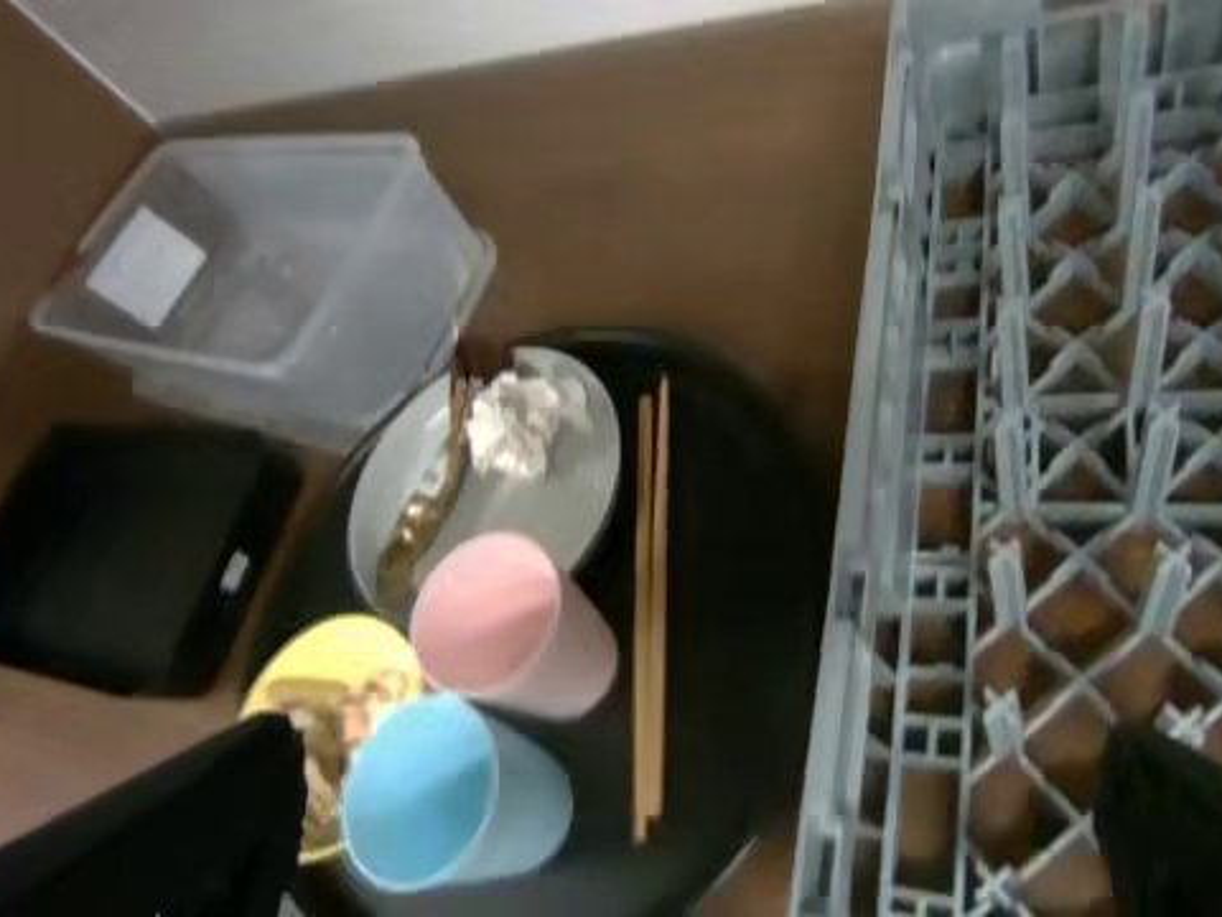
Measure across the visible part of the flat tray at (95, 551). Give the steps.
Physical size ≈ 19.7 cm
Edge pixels: (60, 678), (173, 427)
Size in the image = sqrt((173 - 60)^2 + (678 - 427)^2) = 275 px
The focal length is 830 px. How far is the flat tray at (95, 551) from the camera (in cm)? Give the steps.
Distance from the camera = focal length * physical size / size in the image = 830 * 19.7 / 275 = 59.5 cm
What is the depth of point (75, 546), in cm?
64.5
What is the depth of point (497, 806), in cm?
32.8
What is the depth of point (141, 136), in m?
0.953
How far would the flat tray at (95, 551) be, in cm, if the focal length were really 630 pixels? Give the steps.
Distance from the camera = focal length * physical size / size in the image = 630 * 19.7 / 275 = 45.1 cm
